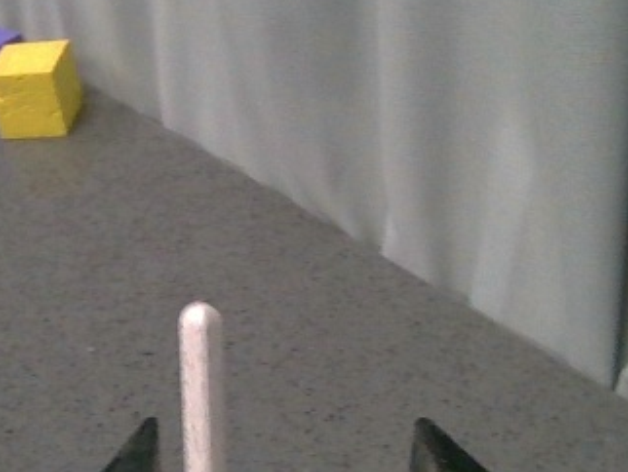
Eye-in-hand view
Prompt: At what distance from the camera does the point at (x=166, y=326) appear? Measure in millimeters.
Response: The point at (x=166, y=326) sits about 451 millimeters away.

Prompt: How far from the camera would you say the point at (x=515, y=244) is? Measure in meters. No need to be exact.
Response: The camera is 0.43 meters from the point at (x=515, y=244).

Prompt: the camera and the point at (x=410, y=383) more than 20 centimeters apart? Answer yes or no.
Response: Yes

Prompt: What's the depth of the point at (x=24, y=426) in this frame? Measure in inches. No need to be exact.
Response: Maybe 15 inches.

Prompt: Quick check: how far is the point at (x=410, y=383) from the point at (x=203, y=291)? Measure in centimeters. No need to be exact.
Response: Just about 14 centimeters.

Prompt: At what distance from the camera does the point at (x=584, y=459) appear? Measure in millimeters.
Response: It's 375 millimeters away.

